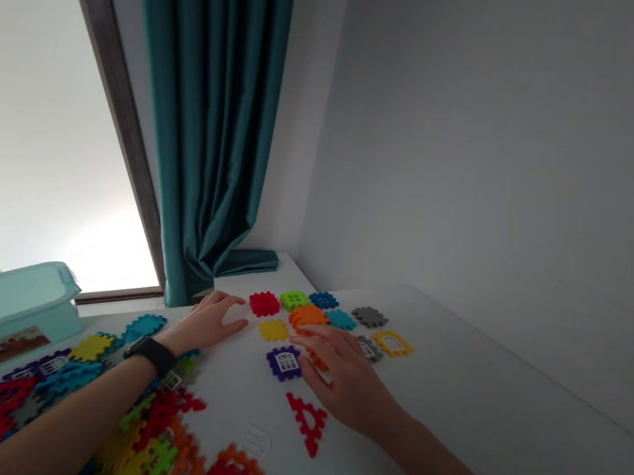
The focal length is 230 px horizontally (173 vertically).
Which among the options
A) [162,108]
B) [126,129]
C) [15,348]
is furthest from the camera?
[126,129]

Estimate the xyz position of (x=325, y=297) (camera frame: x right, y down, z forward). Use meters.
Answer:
(0.014, 0.181, 0.558)

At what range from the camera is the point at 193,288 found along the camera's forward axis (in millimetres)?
995

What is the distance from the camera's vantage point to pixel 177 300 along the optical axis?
38.57 inches

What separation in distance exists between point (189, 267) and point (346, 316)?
2.410 feet

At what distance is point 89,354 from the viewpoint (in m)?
0.287

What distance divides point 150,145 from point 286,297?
797 millimetres

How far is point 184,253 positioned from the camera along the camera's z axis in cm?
86.5

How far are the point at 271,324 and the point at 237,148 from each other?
64.2 cm

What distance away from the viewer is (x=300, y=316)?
1.443ft

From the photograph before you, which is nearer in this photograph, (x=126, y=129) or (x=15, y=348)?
(x=15, y=348)

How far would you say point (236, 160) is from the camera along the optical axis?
26.45 inches

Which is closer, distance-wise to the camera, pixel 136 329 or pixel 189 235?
pixel 136 329

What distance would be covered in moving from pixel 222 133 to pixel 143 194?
455 mm

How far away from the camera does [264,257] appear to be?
1.056 metres

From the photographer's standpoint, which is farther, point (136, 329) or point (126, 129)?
point (126, 129)

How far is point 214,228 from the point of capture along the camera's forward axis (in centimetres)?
80.9

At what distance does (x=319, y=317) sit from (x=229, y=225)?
727mm

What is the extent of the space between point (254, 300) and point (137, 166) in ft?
2.529

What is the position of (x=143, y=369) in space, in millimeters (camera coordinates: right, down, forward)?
(-197, 206, 231)

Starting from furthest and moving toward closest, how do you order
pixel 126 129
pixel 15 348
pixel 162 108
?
pixel 126 129 → pixel 162 108 → pixel 15 348

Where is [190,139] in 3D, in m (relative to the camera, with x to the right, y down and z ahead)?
(-0.369, -0.394, 0.606)

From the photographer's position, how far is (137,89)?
566mm
